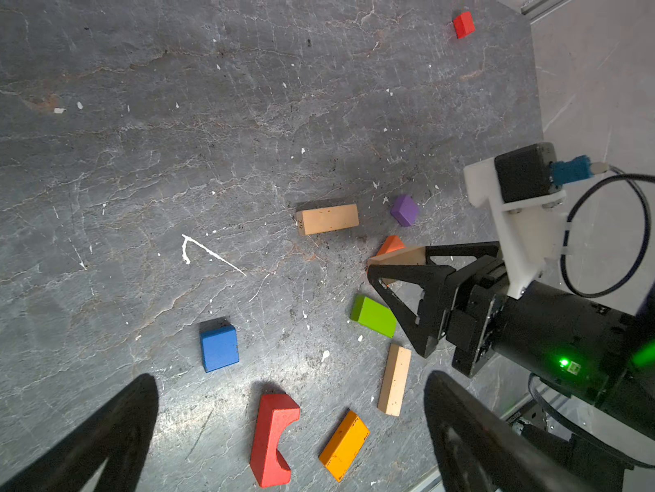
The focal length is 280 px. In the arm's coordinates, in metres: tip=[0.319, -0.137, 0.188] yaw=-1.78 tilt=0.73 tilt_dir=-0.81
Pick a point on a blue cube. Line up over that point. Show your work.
Blue cube: pixel (220, 340)
Going straight down, the gripper lands at: (202, 314)
Error right in the picture ≈ 0.014 m
Error up in the picture ≈ -0.021 m
Picture right, in the arm's axes = (cos(yaw), sin(yaw)) = (cos(-1.78), sin(-1.78)) = (-0.208, -0.978)
Picture up, in the arm's axes = (-sin(yaw), cos(yaw)) = (0.978, -0.208)
Move = error right * picture right + error up * picture up = 0.014 * (-0.208, -0.978) + (-0.021) * (0.978, -0.208) = (-0.023, -0.009) m
Goal = tip + move = (0.319, -0.137) + (-0.023, -0.009) = (0.296, -0.146) m
Length of the move = sqrt((-0.023)^2 + (-0.009)^2) = 0.025 m
Lined up before moving (within 0.02 m)? 0.025 >= 0.02, so no
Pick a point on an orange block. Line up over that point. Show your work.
Orange block: pixel (394, 240)
Going straight down, the gripper lands at: (202, 314)
Error right in the picture ≈ 0.232 m
Error up in the picture ≈ 0.071 m
Picture right, in the arm's axes = (cos(yaw), sin(yaw)) = (cos(-1.78), sin(-1.78)) = (-0.208, -0.978)
Picture up, in the arm's axes = (-sin(yaw), cos(yaw)) = (0.978, -0.208)
Move = error right * picture right + error up * picture up = 0.232 * (-0.208, -0.978) + 0.071 * (0.978, -0.208) = (0.021, -0.242) m
Goal = tip + move = (0.319, -0.137) + (0.021, -0.242) = (0.340, -0.379) m
Length of the move = sqrt(0.021^2 + (-0.242)^2) = 0.243 m
Lined up before moving (within 0.02 m)? 0.243 >= 0.02, so no
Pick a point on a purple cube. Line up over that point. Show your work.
Purple cube: pixel (405, 207)
Going straight down, the gripper lands at: (202, 314)
Error right in the picture ≈ 0.251 m
Error up in the picture ≈ 0.112 m
Picture right, in the arm's axes = (cos(yaw), sin(yaw)) = (cos(-1.78), sin(-1.78)) = (-0.208, -0.978)
Picture up, in the arm's axes = (-sin(yaw), cos(yaw)) = (0.978, -0.208)
Move = error right * picture right + error up * picture up = 0.251 * (-0.208, -0.978) + 0.112 * (0.978, -0.208) = (0.057, -0.269) m
Goal = tip + move = (0.319, -0.137) + (0.057, -0.269) = (0.376, -0.406) m
Length of the move = sqrt(0.057^2 + (-0.269)^2) = 0.275 m
Lined up before moving (within 0.02 m)? 0.275 >= 0.02, so no
